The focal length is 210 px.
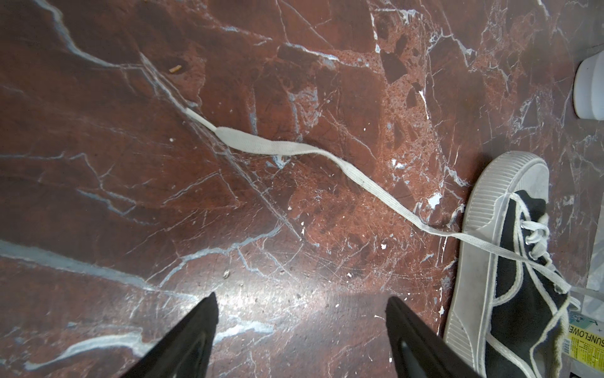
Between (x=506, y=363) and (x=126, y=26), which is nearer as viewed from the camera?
(x=126, y=26)

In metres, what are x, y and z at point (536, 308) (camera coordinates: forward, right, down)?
(0.188, 0.210, 0.100)

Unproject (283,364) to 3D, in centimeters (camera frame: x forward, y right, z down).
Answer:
(16.4, -1.3, 12.7)

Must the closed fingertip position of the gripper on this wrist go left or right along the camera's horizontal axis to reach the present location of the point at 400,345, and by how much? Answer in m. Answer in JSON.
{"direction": "right", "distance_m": 0.039}

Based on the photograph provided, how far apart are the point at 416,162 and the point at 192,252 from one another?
0.203m

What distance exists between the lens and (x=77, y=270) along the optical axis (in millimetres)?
108

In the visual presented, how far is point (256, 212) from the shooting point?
145 mm

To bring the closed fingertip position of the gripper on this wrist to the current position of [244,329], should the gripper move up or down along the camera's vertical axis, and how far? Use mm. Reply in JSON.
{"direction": "down", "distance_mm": 41}

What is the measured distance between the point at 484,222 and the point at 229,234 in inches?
10.06

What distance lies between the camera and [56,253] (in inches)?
4.12

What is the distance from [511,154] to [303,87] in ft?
0.827

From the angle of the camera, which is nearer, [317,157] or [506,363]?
[317,157]

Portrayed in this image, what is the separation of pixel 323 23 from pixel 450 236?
0.723ft

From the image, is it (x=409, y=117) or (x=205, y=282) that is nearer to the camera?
(x=205, y=282)

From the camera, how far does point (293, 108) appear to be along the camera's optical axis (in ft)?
0.490

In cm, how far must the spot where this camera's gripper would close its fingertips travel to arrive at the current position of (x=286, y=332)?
8.6

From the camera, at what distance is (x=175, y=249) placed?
12.6 centimetres

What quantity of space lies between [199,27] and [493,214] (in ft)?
0.977

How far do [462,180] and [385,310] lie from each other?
0.159 metres

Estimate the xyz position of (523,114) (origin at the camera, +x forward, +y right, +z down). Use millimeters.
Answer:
(284, 300, -93)

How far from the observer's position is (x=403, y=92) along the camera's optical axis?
0.191 m

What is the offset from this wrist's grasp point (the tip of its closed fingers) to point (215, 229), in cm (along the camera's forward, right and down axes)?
(4.1, -5.3, -2.7)

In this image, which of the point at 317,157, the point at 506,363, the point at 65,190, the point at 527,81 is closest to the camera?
the point at 65,190

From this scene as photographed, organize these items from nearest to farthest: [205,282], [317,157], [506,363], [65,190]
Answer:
[65,190] < [205,282] < [317,157] < [506,363]

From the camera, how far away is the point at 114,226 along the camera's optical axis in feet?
0.372

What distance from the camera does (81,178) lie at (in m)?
0.106

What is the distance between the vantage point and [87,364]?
4.47 inches
